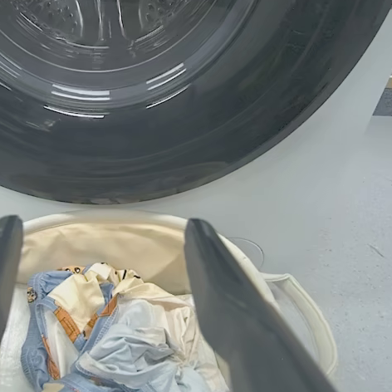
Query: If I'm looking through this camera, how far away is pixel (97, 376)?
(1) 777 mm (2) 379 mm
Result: 2
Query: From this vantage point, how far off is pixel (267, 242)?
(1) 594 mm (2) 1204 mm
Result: 1
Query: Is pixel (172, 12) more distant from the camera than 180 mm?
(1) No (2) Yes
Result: 2
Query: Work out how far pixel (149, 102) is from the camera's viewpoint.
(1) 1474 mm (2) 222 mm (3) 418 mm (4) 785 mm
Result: 3
